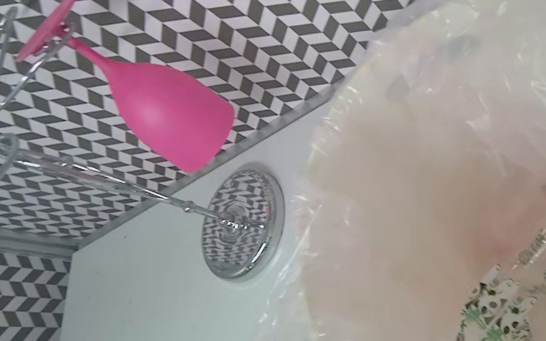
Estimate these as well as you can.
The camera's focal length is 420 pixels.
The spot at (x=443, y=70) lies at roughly 21.3 cm from the camera.
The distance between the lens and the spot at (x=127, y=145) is 69.0 cm.
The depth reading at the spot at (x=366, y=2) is 45.3 cm.
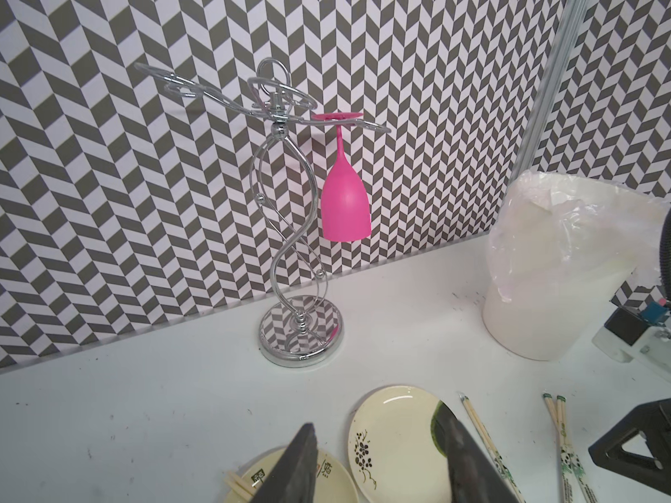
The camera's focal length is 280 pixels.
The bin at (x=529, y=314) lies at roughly 38.7 cm from the camera.
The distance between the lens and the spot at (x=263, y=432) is 37.7 cm.
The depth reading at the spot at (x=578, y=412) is 36.1 cm.
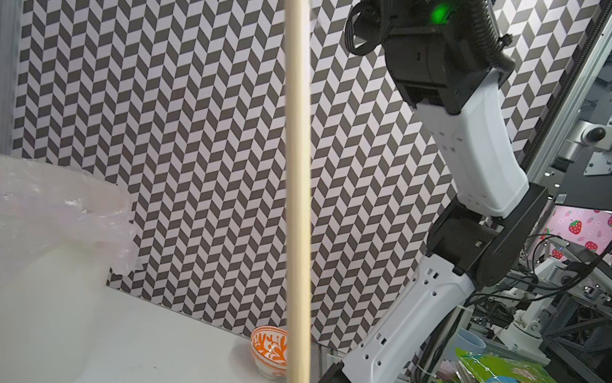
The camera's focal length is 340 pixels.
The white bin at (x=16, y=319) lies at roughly 32.0 cm from the camera.
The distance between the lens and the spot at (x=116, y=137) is 66.7 cm.
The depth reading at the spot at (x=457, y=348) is 73.5 cm.
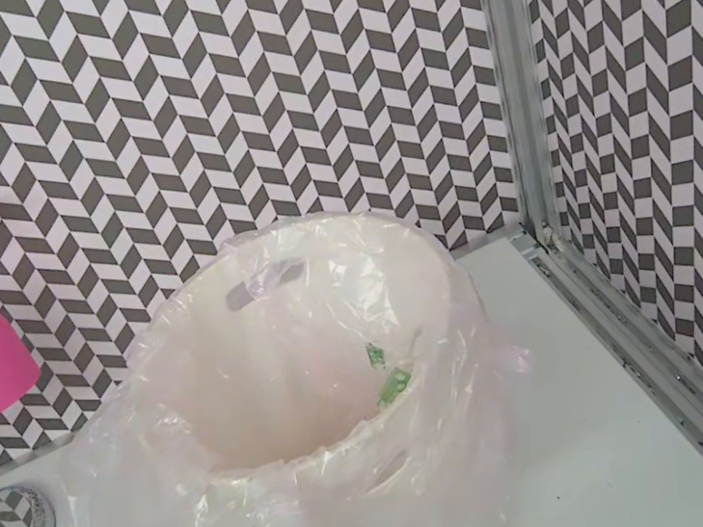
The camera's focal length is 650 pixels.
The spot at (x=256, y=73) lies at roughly 58.5 cm from the camera.
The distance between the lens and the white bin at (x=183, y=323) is 40.4 cm.
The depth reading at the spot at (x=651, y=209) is 53.3 cm.
